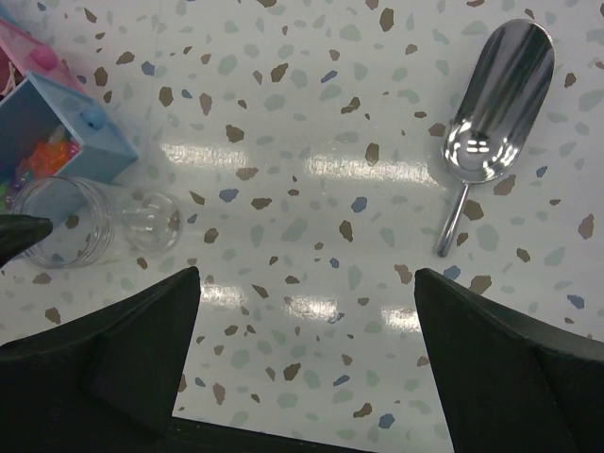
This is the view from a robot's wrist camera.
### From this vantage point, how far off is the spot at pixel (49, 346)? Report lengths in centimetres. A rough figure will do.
7 centimetres.

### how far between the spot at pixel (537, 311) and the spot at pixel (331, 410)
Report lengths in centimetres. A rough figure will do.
20 centimetres.

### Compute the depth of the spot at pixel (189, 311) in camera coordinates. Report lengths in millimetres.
136 millimetres.

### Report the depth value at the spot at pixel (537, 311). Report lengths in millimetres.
315 millimetres.

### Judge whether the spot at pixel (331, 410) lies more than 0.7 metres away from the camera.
No.

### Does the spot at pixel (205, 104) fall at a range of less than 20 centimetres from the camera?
No.

